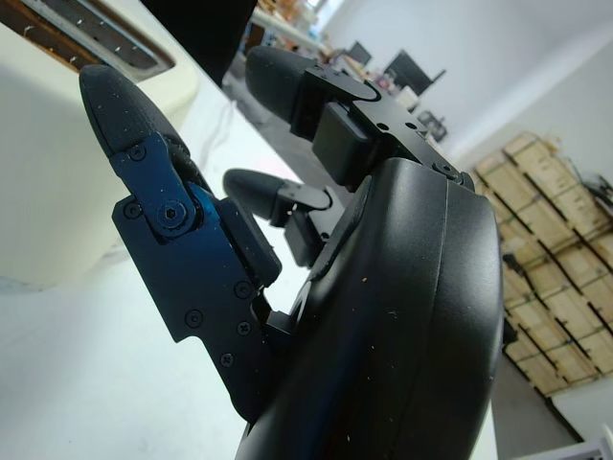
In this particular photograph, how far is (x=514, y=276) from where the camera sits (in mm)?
1975

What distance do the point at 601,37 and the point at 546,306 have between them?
182.6cm

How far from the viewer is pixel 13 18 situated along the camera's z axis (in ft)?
0.406

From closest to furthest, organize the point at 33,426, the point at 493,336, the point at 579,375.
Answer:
1. the point at 493,336
2. the point at 33,426
3. the point at 579,375

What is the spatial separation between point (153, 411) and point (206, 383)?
0.044m

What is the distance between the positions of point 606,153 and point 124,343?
273.4 cm

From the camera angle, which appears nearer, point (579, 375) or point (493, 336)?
point (493, 336)

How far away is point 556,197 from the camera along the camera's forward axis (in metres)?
1.856

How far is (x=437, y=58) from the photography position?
8.441 ft

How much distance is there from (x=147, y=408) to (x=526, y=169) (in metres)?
2.463

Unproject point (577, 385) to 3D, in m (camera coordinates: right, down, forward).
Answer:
(1.851, 1.061, 1.820)

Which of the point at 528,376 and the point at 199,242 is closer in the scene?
the point at 199,242

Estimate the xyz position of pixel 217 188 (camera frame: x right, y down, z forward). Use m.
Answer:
(-0.105, -0.049, 0.383)

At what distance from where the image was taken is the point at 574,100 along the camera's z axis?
6.114 feet

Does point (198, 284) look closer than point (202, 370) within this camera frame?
Yes

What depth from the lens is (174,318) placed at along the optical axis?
6.8 cm

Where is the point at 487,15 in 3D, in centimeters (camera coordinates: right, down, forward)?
(157.5, -172.6, 232.6)

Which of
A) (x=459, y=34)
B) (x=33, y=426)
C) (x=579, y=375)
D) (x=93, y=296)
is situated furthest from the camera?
(x=459, y=34)

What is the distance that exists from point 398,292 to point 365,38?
3.438 metres

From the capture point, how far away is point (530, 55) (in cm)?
225.0

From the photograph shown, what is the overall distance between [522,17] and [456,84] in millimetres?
639

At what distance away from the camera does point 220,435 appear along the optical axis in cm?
22.0

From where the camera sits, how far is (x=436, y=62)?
2583 millimetres
